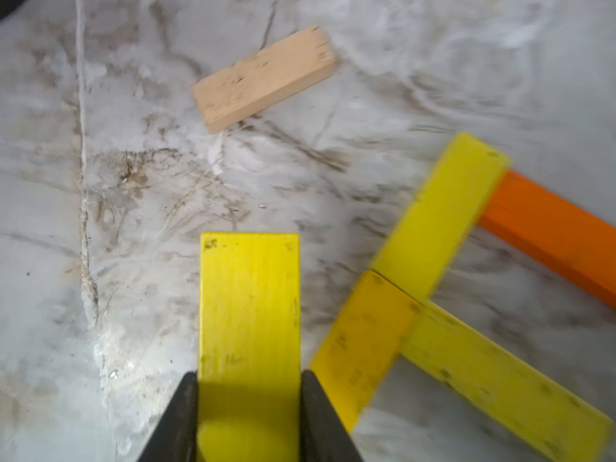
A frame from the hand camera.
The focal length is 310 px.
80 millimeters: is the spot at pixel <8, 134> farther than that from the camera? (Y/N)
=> Y.
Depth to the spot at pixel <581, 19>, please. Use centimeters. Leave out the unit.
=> 22
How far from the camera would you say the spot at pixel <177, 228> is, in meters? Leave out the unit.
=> 0.18
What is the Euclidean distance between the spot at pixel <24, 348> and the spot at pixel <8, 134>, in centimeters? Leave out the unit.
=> 14
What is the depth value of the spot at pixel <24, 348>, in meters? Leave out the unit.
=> 0.16
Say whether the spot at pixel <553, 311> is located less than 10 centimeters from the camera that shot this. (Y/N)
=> N.
